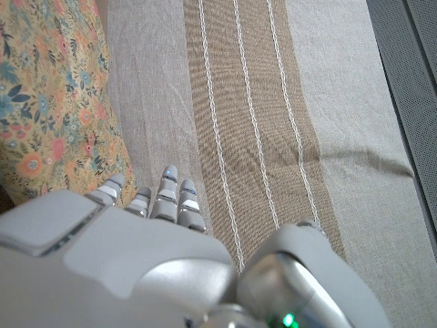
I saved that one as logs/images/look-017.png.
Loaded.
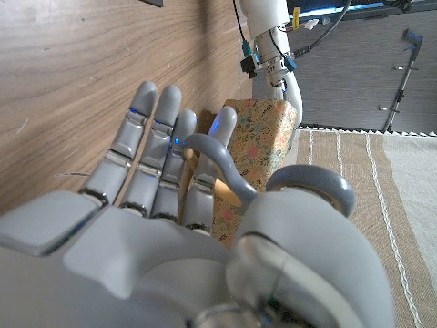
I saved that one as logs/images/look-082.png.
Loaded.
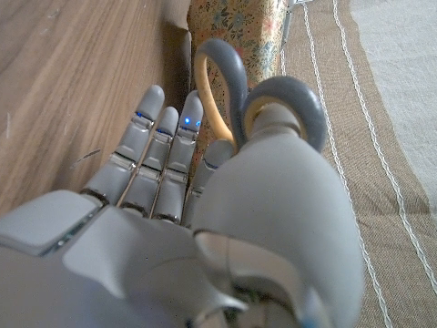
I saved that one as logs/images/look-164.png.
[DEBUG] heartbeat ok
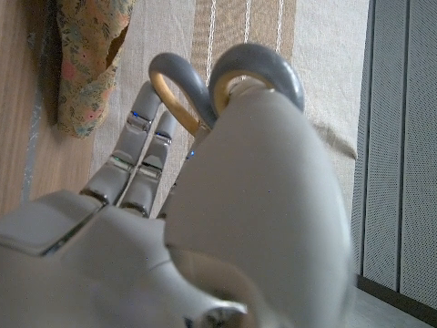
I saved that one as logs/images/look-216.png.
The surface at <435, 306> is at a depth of 44 inches.
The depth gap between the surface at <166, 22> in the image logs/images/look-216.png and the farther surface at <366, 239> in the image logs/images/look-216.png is 30 inches.
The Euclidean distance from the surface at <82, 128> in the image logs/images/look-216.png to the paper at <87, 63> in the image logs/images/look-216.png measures 4 inches.
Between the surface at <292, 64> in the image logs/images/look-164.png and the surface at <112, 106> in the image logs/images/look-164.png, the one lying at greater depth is the surface at <292, 64> in the image logs/images/look-164.png.
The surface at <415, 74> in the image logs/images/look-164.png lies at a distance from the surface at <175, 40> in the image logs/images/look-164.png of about 30 inches.
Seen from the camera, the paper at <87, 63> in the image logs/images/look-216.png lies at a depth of 10 inches.
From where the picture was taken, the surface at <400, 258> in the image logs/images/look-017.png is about 22 inches away.
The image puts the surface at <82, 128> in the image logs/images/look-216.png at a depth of 12 inches.
